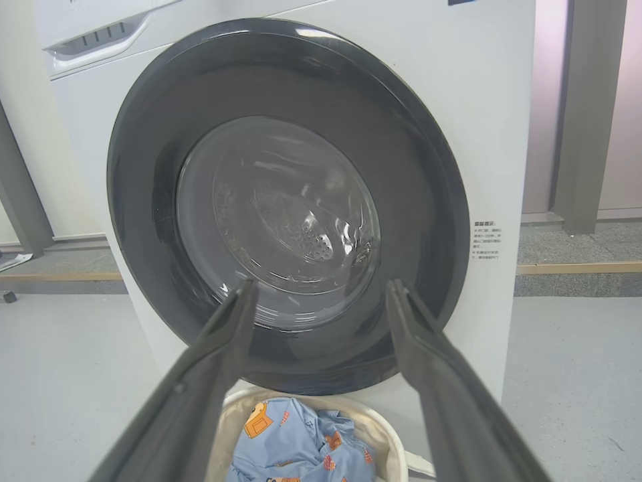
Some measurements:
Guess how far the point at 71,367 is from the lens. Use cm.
99.9 cm.
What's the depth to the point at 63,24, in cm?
41.7 cm.
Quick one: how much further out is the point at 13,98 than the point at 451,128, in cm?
116.6 cm.
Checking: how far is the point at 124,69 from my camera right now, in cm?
41.6 cm.
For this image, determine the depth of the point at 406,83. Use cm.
34.0 cm.
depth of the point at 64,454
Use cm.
70.5 cm.
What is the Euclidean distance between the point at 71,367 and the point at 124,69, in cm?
99.2 cm.
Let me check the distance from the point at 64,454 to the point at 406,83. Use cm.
98.7 cm.
